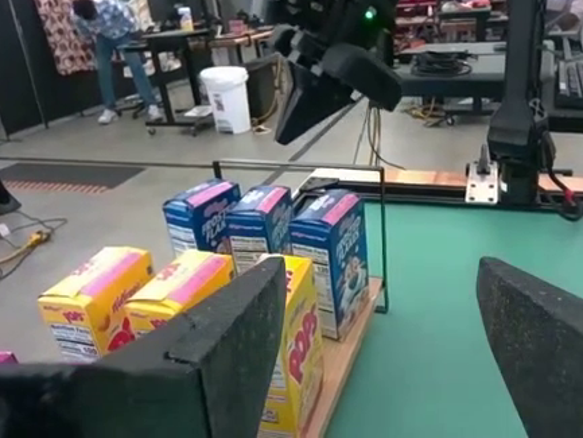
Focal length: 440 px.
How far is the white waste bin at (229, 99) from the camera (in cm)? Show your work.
True size: about 38.8 cm
Edge pixels: (209, 101), (248, 99)
Apparent size = sqrt((248 - 209)^2 + (101 - 99)^2) = 39 px
Distance = focal length * true size / apparent size = 440 * 38.8 / 39 = 437.7 cm
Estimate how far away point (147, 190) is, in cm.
317.5
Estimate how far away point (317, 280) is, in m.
0.385
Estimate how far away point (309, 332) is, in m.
0.316
